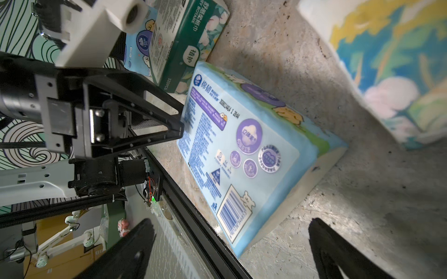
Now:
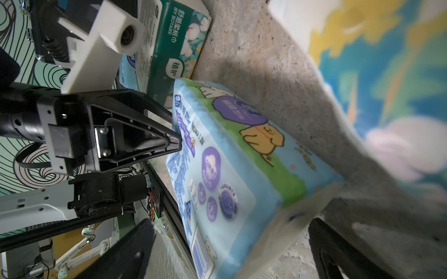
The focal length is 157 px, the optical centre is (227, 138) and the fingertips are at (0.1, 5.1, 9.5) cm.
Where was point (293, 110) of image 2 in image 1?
[302, 95]
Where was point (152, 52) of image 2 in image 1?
[174, 38]
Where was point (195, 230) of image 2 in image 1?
[227, 191]
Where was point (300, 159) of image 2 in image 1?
[319, 130]
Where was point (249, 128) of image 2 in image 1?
[277, 108]
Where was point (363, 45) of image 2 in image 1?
[368, 36]
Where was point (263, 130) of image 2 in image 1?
[286, 110]
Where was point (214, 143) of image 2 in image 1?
[252, 115]
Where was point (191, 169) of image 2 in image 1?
[218, 141]
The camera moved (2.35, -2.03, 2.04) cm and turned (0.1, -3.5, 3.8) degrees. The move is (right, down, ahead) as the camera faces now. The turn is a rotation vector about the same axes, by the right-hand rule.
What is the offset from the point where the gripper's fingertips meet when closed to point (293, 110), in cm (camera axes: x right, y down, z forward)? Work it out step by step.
In image 1: (302, 95)
Lens distortion: small, but non-square pixels can throw off triangulation
Depth by eye: about 11.4 cm
Right of the camera = (x - centre x) * depth / focal length = (293 - 227) * 11.4 / 157 = 4.8 cm
Down from the camera = (y - centre y) * depth / focal length = (110 - 138) * 11.4 / 157 = -2.0 cm
From the fingertips = (right, down, depth) - fingertips = (4.8, -2.0, 11.4) - (0.1, 5.1, 9.5) = (4.7, -7.1, 1.9) cm
If I closed now, would that point be between the fingertips? no
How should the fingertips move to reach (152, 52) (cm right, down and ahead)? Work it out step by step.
In image 1: (174, 38)
Lens distortion: small
With the camera's turn undone = (174, 38) rotated by (-0.1, 3.5, -3.8) degrees = (178, 44)
Shift in x = 178 - 152 = 26 px
Pixels from centre = 178 - 227 = -49 px
Depth = (focal length * move right - pixels from centre * move ahead) / shift = (157 * 2.35 - (-49) * 2.04) / 26 = (368.95 - (-99.96)) / 26 = 468.91 / 26 = 18.0 cm
Right of the camera: about -8.6 cm
Down from the camera: about -9.2 cm
From the fingertips = (right, down, depth) - fingertips = (-8.6, -9.2, 18.0) - (0.1, 5.1, 9.5) = (-8.7, -14.3, 8.5) cm
If I closed now, would that point be between the fingertips? no
